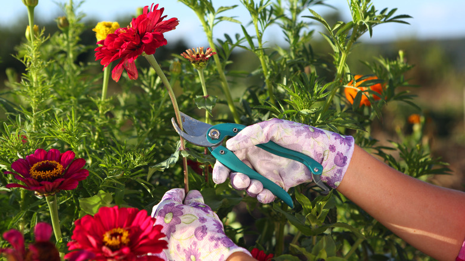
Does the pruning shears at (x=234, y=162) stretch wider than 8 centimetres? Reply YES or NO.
NO.

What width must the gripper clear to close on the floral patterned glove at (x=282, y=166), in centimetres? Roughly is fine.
~8 centimetres.

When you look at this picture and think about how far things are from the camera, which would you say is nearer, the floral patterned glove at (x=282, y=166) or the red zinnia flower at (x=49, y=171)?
The red zinnia flower.

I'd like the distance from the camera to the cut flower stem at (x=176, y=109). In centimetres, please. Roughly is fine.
~58 centimetres.

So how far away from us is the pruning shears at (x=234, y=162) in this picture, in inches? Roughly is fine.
~24 inches.

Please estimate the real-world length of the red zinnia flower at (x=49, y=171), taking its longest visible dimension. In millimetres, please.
~85 millimetres.

